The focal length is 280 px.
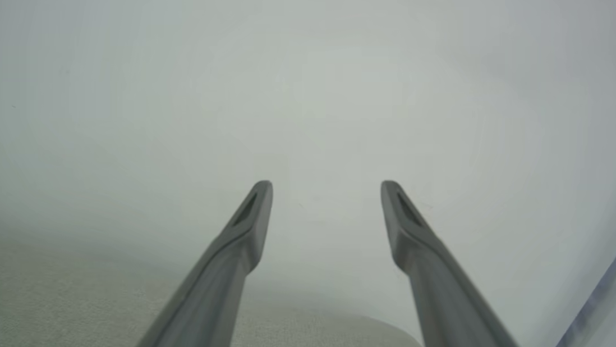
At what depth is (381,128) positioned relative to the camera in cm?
53.0

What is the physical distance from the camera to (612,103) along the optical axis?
50.5 centimetres

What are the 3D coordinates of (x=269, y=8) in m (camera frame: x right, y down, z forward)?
(-0.067, -0.288, 0.477)

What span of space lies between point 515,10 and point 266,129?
0.513 meters

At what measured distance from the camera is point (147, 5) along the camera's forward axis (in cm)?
48.0

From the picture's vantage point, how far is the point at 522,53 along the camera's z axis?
487mm

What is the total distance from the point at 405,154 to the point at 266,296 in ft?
1.458

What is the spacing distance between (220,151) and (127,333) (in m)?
0.323

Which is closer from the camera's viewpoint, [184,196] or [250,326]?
[250,326]

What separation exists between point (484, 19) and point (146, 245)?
31.84 inches

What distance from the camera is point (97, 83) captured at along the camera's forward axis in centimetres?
51.5

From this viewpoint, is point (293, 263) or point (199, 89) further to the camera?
point (293, 263)

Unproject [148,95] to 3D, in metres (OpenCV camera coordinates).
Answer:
(-0.296, -0.146, 0.520)

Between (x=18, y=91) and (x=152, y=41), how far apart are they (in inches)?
11.30

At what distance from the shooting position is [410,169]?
0.552m

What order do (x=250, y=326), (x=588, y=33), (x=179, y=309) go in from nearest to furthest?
(x=179, y=309)
(x=250, y=326)
(x=588, y=33)

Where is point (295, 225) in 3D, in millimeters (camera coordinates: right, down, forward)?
(-26, 111, 589)

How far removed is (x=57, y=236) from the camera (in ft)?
1.970

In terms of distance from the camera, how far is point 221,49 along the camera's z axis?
497 mm

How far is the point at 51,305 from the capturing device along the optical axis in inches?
13.07

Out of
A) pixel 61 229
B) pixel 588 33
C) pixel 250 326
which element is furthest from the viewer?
pixel 61 229

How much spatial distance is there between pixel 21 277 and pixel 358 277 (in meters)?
0.570
